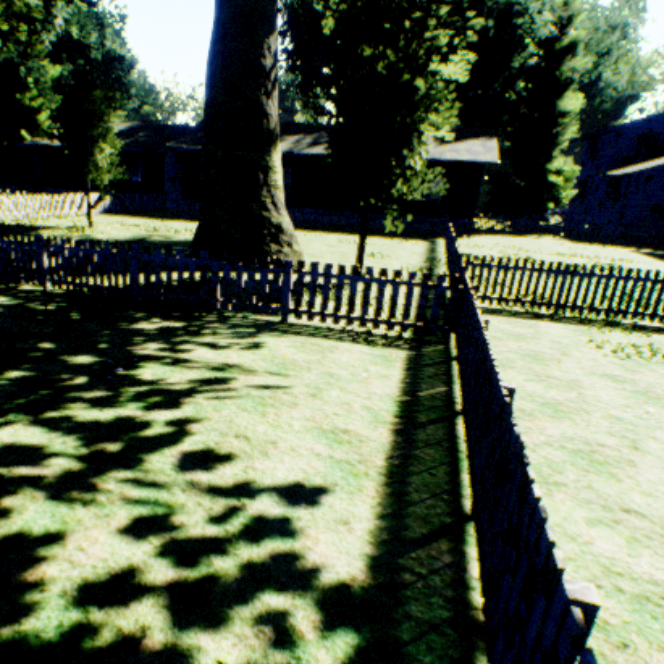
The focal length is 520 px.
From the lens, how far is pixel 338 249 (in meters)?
24.4

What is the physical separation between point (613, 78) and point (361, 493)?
102m

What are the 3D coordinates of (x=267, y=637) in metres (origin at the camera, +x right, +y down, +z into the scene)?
(-0.42, 2.01, 3.17)

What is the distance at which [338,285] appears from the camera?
35.3ft

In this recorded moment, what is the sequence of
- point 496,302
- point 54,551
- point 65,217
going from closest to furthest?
point 54,551 → point 496,302 → point 65,217

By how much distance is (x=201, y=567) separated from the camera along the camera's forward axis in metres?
3.70

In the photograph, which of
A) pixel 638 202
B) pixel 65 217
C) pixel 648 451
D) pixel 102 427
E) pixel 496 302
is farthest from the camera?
pixel 638 202

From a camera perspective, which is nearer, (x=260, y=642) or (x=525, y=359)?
(x=260, y=642)

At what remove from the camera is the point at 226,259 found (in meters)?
11.0

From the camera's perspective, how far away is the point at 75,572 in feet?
11.4

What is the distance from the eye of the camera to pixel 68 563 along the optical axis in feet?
11.7

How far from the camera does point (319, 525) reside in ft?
14.4

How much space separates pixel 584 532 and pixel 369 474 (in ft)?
6.51

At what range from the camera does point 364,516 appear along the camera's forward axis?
4621 millimetres

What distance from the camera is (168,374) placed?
751cm

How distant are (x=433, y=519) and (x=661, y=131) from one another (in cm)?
5231

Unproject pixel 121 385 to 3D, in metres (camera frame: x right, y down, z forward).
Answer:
(-2.96, 0.76, 6.92)

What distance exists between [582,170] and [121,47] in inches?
1888

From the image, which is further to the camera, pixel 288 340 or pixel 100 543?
pixel 288 340

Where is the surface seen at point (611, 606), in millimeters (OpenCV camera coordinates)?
(2050, 2056, 3908)

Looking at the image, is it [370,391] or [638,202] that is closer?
[370,391]

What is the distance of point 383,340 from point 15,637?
8.24m

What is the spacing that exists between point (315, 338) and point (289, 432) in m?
4.11
